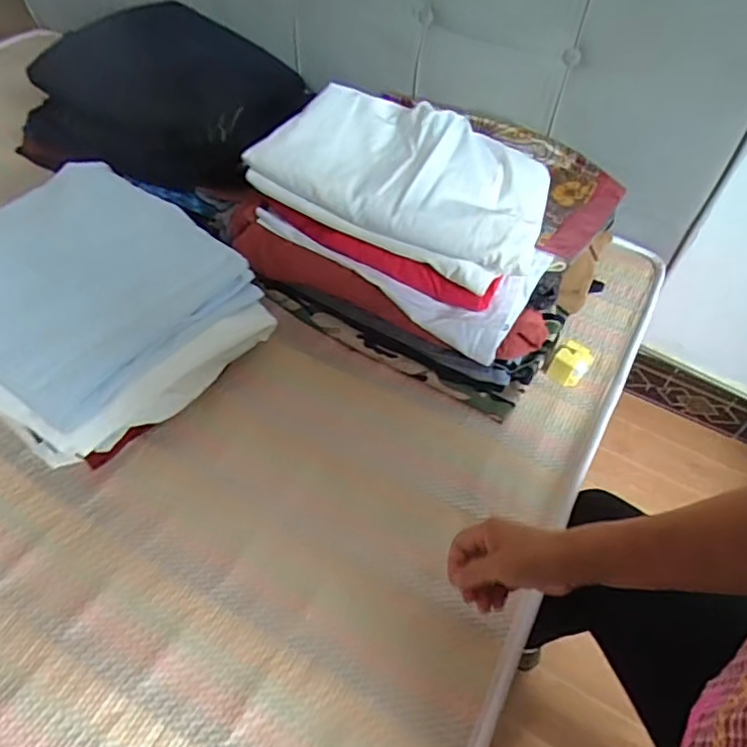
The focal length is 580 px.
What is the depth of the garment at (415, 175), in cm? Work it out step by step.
Edges: (252, 145), (528, 272)
Physical size ≈ 39.6 cm
Apparent size = √((528 - 252)² + (272 - 145)²) = 304 px
Distance from the camera = focal length × physical size / apparent size = 580 × 39.6 / 304 = 75.6 cm
